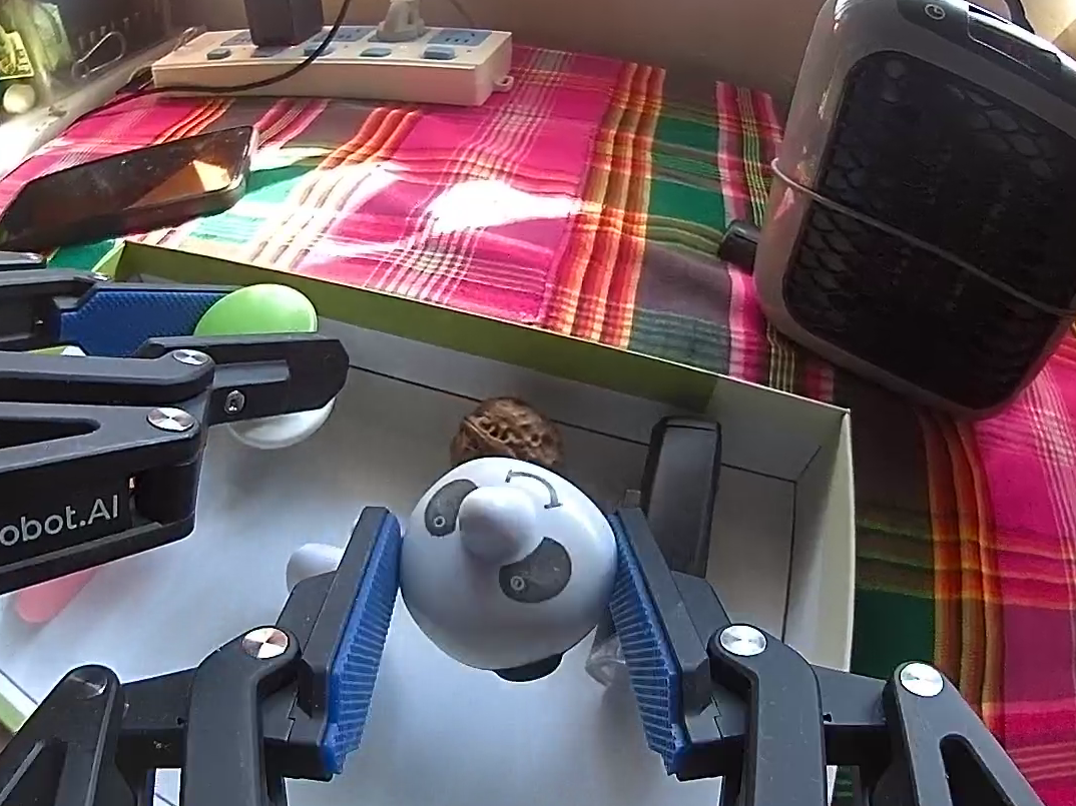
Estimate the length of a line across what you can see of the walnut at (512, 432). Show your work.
Physical size: about 2.5 cm
Edge pixels: (458, 430), (559, 434)
Size in the image = sqrt((559 - 458)^2 + (434 - 430)^2) = 101 px
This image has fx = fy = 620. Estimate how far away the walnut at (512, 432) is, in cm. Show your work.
Depth = focal length * physical size / size in the image = 620 * 2.5 / 101 = 15.3 cm
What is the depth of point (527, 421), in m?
0.153
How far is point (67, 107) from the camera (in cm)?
39.7
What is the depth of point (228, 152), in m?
0.279
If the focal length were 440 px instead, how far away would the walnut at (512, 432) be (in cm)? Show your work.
Depth = focal length * physical size / size in the image = 440 * 2.5 / 101 = 10.9 cm
